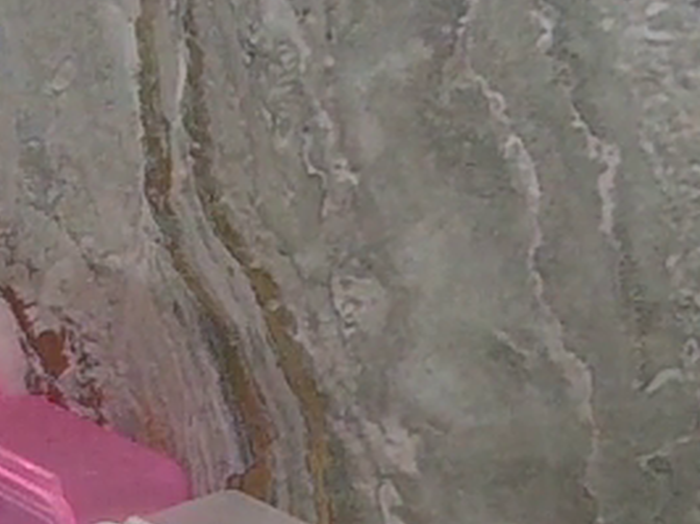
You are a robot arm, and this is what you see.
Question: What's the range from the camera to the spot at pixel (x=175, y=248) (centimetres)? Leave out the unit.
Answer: 11.8

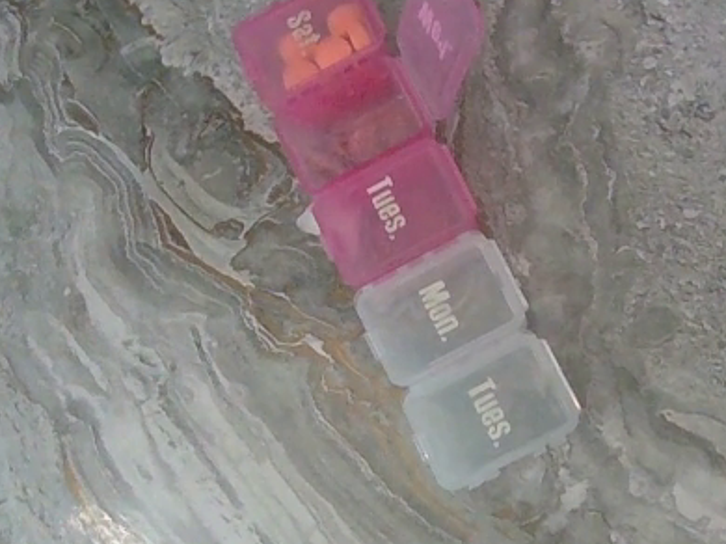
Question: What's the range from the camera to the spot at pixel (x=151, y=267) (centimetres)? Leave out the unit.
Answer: 23.6

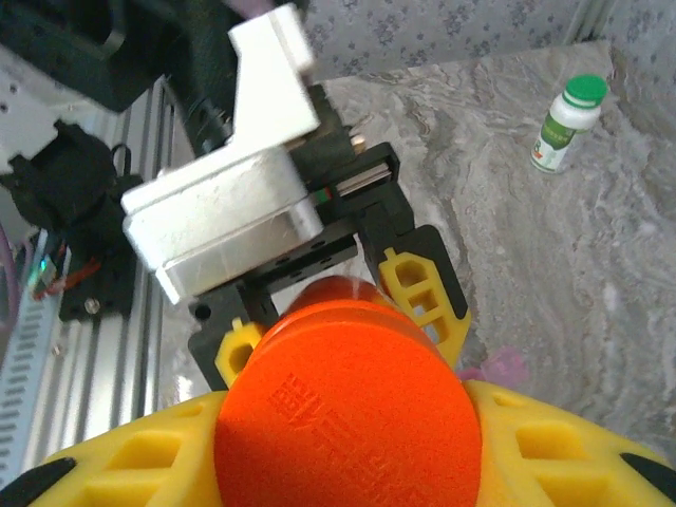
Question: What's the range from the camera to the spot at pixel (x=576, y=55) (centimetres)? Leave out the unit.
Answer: 65.2

